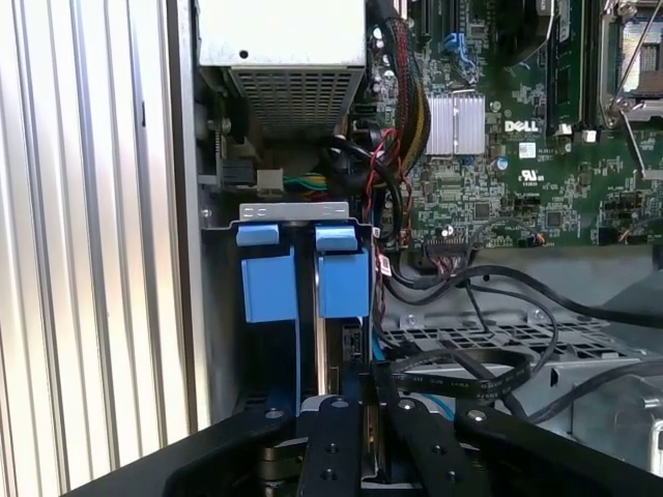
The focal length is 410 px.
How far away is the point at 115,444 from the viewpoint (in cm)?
31.4

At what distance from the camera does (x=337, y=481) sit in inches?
2.95

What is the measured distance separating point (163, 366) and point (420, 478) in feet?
0.922

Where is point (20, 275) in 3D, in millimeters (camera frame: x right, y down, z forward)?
(-229, 16, 299)

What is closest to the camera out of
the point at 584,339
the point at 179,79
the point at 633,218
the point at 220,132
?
the point at 179,79

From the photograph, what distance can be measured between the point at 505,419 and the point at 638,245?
0.323m

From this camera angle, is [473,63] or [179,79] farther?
[473,63]

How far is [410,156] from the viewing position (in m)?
0.243

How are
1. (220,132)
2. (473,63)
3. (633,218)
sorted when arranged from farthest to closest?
1. (633,218)
2. (473,63)
3. (220,132)

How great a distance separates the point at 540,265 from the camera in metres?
0.332

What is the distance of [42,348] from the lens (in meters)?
0.304

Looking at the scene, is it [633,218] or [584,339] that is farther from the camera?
[633,218]

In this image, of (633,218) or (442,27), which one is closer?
(442,27)

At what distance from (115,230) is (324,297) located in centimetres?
21.5

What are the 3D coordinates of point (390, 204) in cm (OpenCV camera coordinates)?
(4.1, -3.4, 28.2)

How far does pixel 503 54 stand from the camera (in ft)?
0.923

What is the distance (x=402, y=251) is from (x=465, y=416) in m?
0.216

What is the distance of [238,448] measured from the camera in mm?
91

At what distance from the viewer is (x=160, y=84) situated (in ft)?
0.991

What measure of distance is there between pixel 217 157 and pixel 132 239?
6.66 inches

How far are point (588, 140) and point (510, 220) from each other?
78mm

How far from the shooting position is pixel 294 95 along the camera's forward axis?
0.612ft

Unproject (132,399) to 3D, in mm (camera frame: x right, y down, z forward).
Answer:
(-153, 112, 313)
